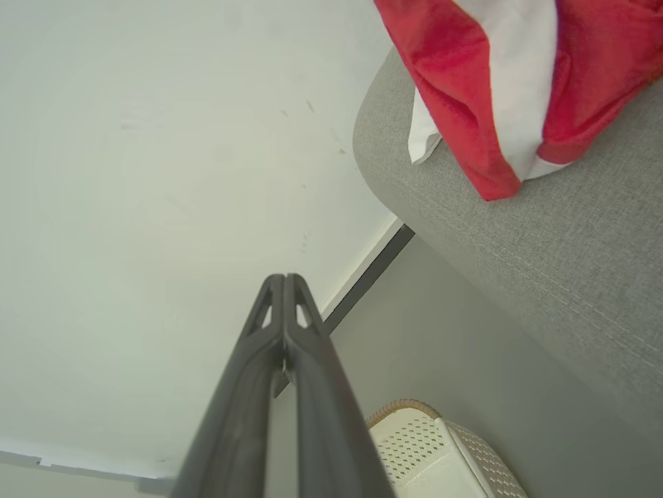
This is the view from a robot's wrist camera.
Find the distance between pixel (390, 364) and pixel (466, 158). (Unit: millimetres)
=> 548mm
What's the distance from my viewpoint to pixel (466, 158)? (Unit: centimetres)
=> 20.0cm
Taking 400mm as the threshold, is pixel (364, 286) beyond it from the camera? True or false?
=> true
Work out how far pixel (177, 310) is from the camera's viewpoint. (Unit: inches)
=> 27.4in
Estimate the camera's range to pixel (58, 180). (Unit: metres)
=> 0.518m
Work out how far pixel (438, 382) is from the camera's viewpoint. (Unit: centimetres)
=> 57.5cm
